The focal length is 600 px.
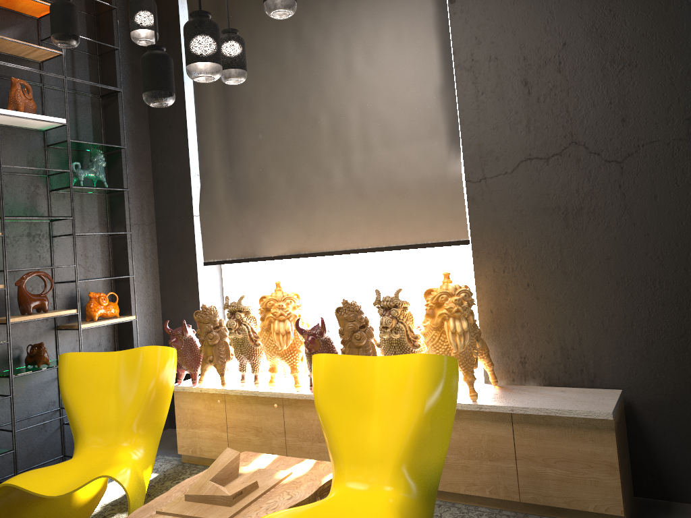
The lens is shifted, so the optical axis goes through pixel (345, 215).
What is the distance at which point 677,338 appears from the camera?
2.85 m

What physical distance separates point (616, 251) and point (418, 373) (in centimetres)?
131

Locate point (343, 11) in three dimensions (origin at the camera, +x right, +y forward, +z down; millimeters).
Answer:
(-16, 4066, -1390)

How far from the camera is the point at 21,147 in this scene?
4237 millimetres

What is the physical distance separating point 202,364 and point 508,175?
2.25 metres

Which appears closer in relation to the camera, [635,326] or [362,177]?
[635,326]

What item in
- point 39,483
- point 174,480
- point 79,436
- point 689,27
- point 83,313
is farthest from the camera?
point 83,313

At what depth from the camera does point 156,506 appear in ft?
8.40

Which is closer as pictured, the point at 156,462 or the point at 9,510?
the point at 9,510

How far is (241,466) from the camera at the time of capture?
9.71ft

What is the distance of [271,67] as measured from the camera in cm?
436

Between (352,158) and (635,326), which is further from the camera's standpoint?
(352,158)

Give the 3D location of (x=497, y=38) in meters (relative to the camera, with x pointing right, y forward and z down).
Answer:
(0.84, 3.30, -0.98)

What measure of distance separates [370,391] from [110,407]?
1612 mm

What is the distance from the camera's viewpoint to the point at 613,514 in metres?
2.63

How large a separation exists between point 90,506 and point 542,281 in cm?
270

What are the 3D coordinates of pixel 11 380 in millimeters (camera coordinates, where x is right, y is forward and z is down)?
(-2095, 3740, 1034)

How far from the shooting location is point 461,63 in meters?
3.40

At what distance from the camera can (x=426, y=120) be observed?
3.75 meters

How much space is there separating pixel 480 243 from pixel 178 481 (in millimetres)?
2329

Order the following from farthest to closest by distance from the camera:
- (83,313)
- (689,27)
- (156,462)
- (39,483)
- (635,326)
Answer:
(83,313)
(156,462)
(635,326)
(39,483)
(689,27)

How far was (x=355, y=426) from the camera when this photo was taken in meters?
2.47

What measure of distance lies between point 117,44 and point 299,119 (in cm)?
177
